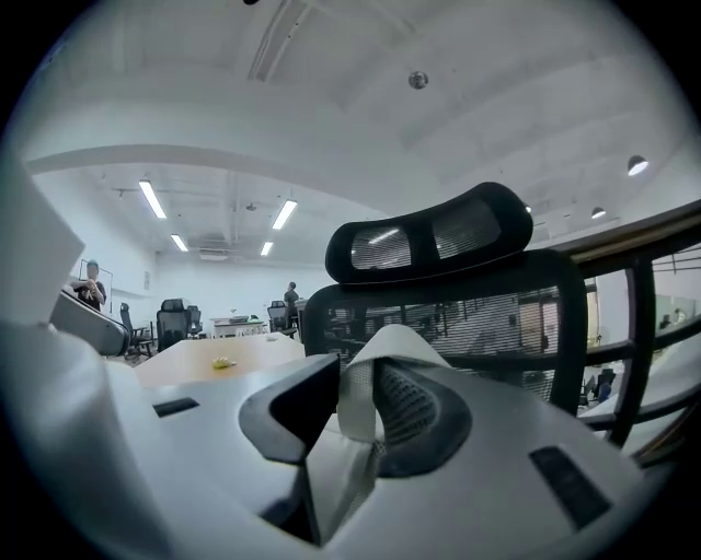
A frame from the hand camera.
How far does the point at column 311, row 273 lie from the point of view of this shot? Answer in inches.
That's 263.4in.
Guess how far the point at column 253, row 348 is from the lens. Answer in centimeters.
The depth is 81.3cm.
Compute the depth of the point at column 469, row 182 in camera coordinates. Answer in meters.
It's roughly 3.252m from the lens.
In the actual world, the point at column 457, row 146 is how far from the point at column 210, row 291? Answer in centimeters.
785.6cm
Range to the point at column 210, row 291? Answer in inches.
179.9in or so.
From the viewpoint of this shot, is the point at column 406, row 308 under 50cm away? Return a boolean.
true
